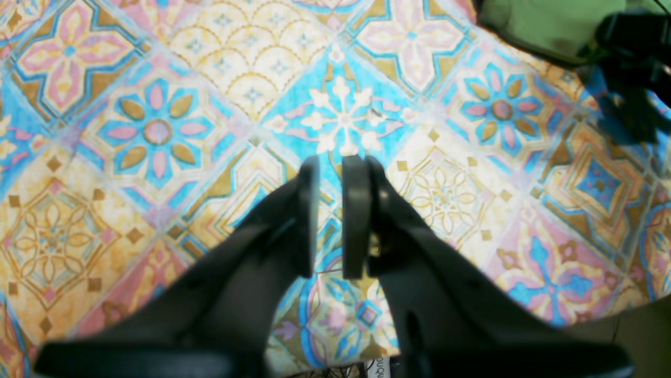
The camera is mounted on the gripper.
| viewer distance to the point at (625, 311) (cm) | 19.3 |
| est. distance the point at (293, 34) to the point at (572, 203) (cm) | 24.2 |
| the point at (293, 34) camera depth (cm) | 21.5 |
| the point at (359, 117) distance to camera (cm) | 20.7 |
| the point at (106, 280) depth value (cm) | 17.1 |
